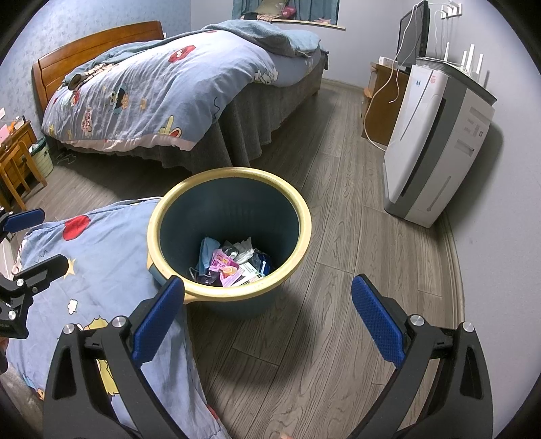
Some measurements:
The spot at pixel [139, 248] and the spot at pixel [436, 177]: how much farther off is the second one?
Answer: approximately 8.8 in
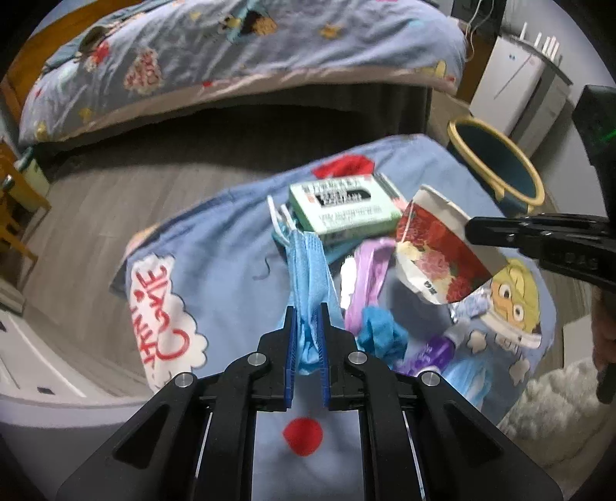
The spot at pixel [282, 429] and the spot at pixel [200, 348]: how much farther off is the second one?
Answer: approximately 1.1 in
